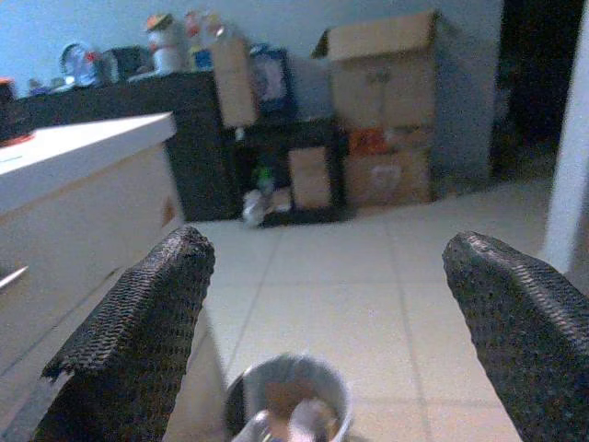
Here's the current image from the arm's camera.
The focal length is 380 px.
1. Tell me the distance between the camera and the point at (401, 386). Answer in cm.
~92.9 cm
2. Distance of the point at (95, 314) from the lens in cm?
~6.6 cm
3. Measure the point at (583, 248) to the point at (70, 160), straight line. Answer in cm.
~119.5 cm
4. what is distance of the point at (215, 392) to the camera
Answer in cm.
~77.6 cm
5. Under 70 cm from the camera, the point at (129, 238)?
yep
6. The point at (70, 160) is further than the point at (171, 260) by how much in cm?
~33.4 cm
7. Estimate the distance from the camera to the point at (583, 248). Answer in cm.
~99.5 cm
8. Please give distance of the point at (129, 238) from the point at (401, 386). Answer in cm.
~75.5 cm
